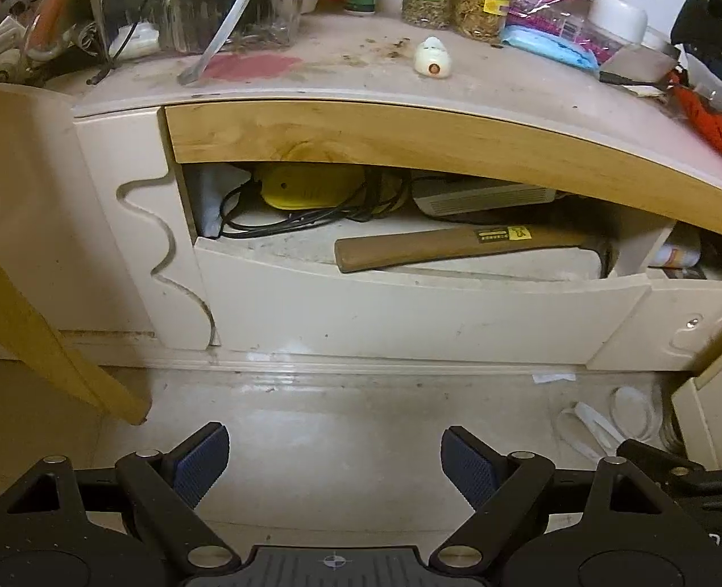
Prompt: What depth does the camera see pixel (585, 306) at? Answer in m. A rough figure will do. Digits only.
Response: 0.40

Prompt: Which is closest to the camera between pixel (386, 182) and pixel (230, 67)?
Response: pixel (230, 67)

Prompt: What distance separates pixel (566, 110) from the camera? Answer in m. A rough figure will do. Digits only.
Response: 0.28

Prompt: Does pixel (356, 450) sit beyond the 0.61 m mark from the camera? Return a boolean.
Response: False

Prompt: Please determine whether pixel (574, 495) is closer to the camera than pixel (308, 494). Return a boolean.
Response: True

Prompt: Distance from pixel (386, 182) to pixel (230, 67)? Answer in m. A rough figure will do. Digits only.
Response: 0.19

